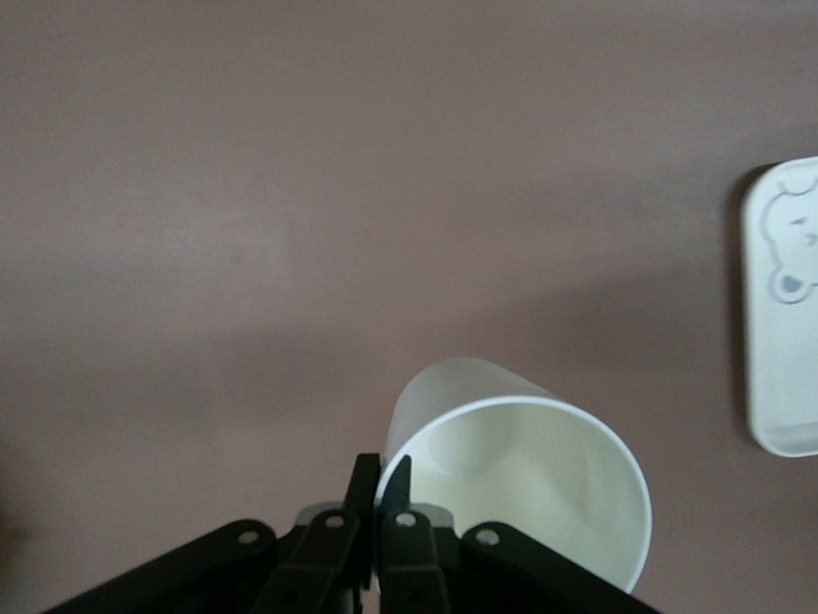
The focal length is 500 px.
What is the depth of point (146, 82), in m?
0.345
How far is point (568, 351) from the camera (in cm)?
37.5
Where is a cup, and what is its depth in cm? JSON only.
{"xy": [504, 453], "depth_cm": 22.1}
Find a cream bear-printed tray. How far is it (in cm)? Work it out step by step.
Location: (780, 223)
Edge pixels: (780, 164), (780, 454)
Apparent size = 454 - 164 = 290 px
Real size ~ 21.5 cm
Distance = focal length * real size / apparent size = 500 * 21.5 / 290 = 37.1 cm
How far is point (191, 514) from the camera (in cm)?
40.4
